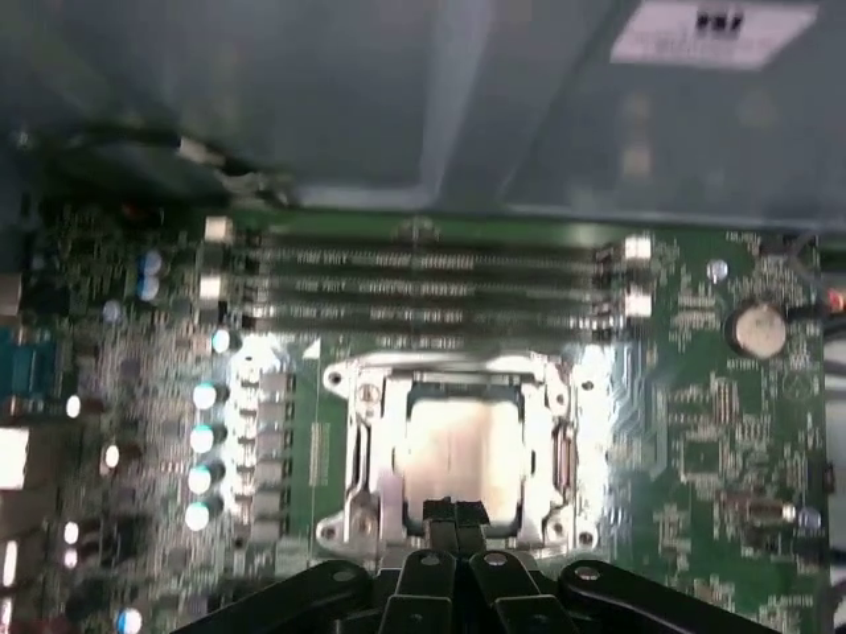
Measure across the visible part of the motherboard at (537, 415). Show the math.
Real size ≈ 29.5 cm
Opposite edges: (32, 417), (823, 415)
Size in the image = √((823 − 32)² + (417 − 415)²) = 791 px
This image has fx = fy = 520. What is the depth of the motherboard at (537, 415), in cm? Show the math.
Distance from the camera = focal length × real size ÷ size in the image = 520 × 29.5 ÷ 791 = 19.4 cm
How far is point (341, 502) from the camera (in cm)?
19.2
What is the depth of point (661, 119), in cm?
12.7
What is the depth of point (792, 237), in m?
0.208
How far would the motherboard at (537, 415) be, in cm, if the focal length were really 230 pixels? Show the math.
Distance from the camera = focal length × real size ÷ size in the image = 230 × 29.5 ÷ 791 = 8.6 cm
